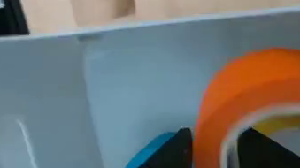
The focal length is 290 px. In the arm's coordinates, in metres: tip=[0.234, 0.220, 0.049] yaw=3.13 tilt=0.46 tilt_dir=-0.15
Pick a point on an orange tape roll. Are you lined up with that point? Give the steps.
Orange tape roll: pixel (290, 119)
Spot straight below the gripper: (214, 138)
Gap right in the picture ≈ 0.026 m
Gap up in the picture ≈ 0.009 m
Picture right, in the arm's axes = (cos(yaw), sin(yaw)) = (cos(3.13), sin(3.13)) = (-1.000, 0.012)
Picture up, in the arm's axes = (-sin(yaw), cos(yaw)) = (-0.012, -1.000)
Move = gap right × picture right + gap up × picture up = 0.026 × (-1.000, 0.012) + 0.009 × (-0.012, -1.000) = (-0.026, -0.009) m
Goal = tip + move = (0.234, 0.220) + (-0.026, -0.009) = (0.208, 0.211) m
Length of the move = √((-0.026)² + (-0.009)²) = 0.028 m
Lined up (within 0.02 m)? 0.028 ≥ 0.02, so no
